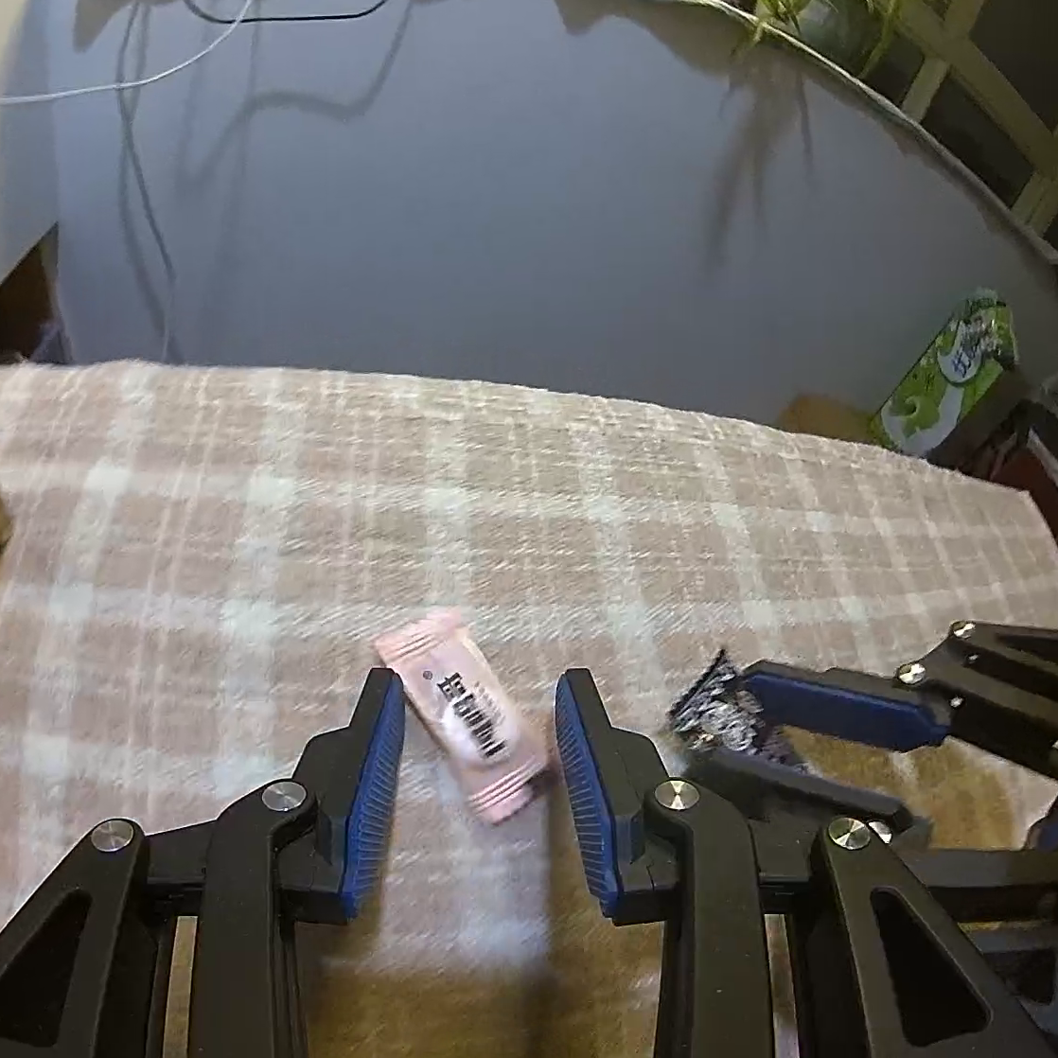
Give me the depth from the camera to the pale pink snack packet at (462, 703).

Roughly 126 mm from the viewpoint.

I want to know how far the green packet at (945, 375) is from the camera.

The green packet at (945, 375) sits about 616 mm away.

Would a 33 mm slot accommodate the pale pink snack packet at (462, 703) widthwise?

yes

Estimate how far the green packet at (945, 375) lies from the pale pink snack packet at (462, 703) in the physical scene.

876 mm

